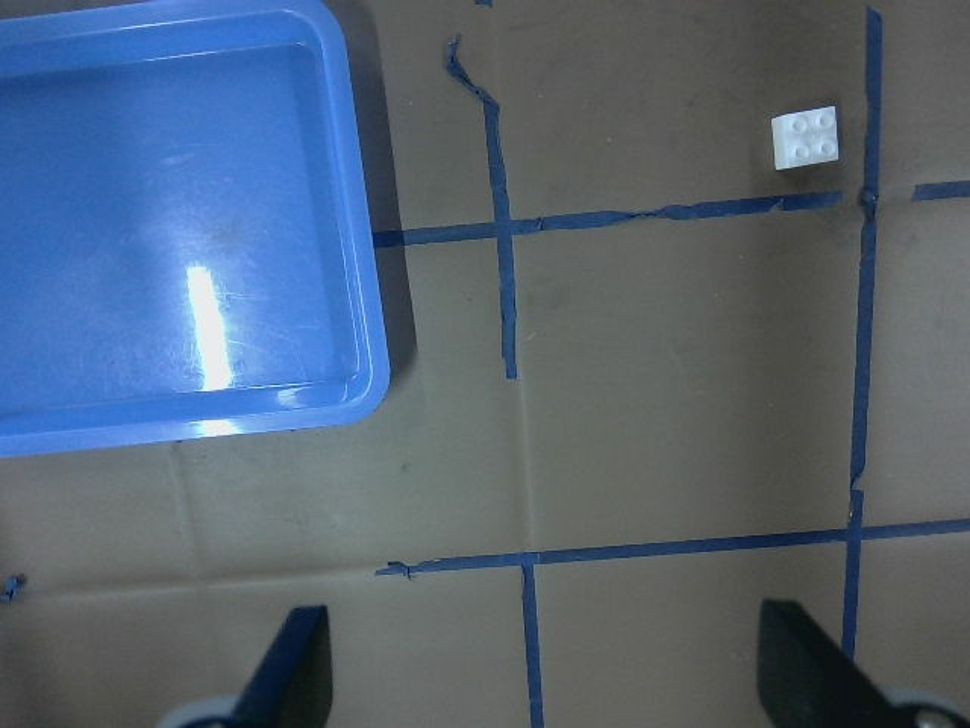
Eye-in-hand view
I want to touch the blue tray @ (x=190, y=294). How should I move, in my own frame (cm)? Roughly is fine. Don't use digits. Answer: Twenty-one centimetres left, eight centimetres up and thirty-two centimetres forward
